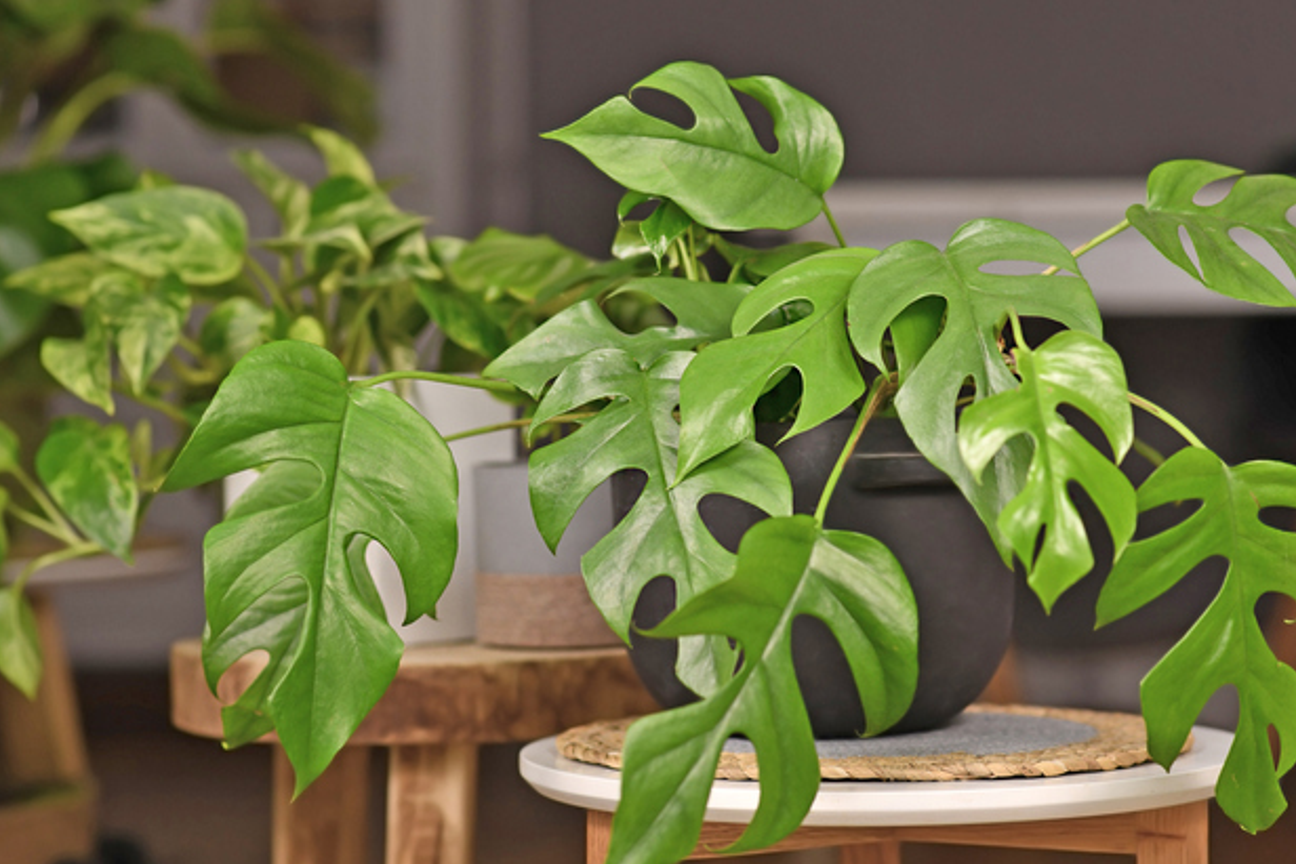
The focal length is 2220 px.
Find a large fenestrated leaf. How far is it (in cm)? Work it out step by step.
Pixel: (316, 539)
Endpoints: (308, 783), (320, 350)
Span in pixels = sqrt((320 - 308)**2 + (783 - 350)**2) = 433 px
Real span ~ 18.0 cm
Depth = focal length * real span / span in pixels = 2220 * 18.0 / 433 = 92.3 cm
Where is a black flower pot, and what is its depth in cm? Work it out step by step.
Pixel: (918, 545)
Endpoints: (615, 511), (1010, 591)
Span in pixels = sqrt((1010 - 615)**2 + (591 - 511)**2) = 403 px
Real span ~ 18.4 cm
Depth = focal length * real span / span in pixels = 2220 * 18.4 / 403 = 101.4 cm
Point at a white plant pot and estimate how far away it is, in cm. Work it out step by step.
Pixel: (468, 457)
Endpoints: (409, 642), (459, 385)
Span in pixels = sqrt((459 - 409)**2 + (642 - 385)**2) = 262 px
Real span ~ 15.7 cm
Depth = focal length * real span / span in pixels = 2220 * 15.7 / 262 = 133.0 cm
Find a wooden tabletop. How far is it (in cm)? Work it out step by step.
Pixel: (444, 694)
Endpoints: (171, 694), (646, 694)
Span in pixels = 646 - 171 = 475 px
Real span ~ 25.4 cm
Depth = focal length * real span / span in pixels = 2220 * 25.4 / 475 = 118.7 cm
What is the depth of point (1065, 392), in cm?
87.9
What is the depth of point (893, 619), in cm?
91.6
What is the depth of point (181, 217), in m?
1.273
